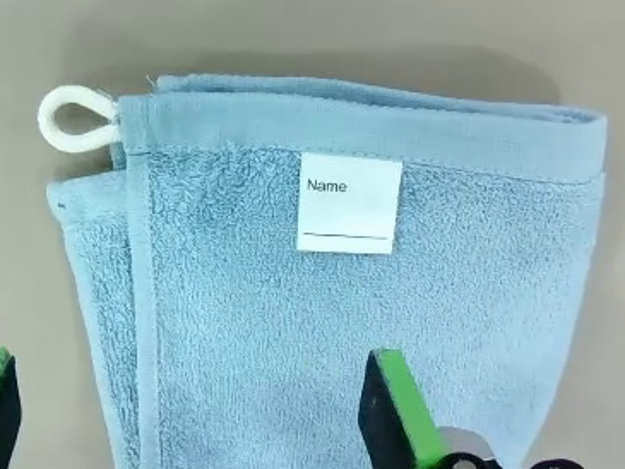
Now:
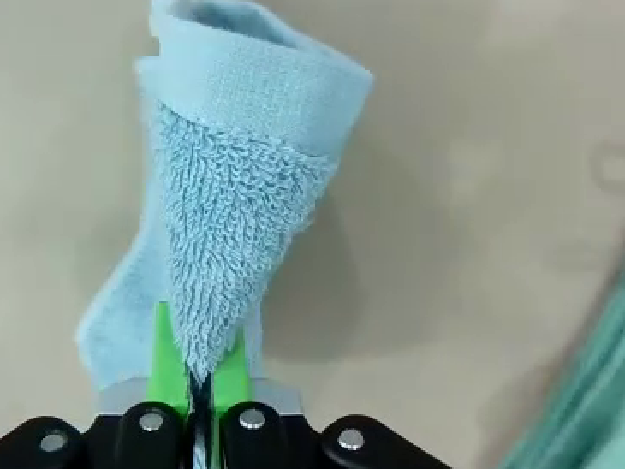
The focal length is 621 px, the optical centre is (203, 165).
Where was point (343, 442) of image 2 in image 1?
on the gripper
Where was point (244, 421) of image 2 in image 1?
on the gripper
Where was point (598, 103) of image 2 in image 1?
out of view
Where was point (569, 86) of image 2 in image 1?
out of view
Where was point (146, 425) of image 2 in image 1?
on the gripper
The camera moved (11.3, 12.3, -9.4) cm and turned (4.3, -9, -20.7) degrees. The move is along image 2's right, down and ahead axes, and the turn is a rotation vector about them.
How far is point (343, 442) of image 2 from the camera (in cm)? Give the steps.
Match in image 1: it moves with the camera, so can't triangulate
Depth ≈ 9.8 cm
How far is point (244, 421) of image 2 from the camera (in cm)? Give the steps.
Match in image 1: it moves with the camera, so can't triangulate
Depth ≈ 10.3 cm
